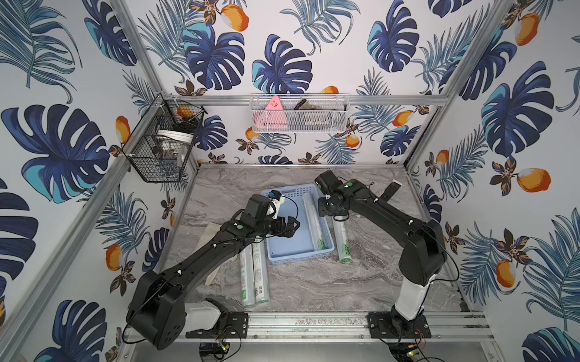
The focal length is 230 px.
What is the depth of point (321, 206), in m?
0.804
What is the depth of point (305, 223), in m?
0.996
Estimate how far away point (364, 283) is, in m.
0.853
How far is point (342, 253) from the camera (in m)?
0.883
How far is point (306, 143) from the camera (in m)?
1.171
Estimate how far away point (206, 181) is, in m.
1.173
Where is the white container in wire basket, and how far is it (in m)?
(179, 146), 0.818 m
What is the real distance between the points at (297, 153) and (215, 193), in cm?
47.8
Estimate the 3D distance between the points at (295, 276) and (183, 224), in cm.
55.3
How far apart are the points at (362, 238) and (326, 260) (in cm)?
19.2
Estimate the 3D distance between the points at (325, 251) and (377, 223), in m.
0.349
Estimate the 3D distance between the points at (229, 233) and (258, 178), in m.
0.638
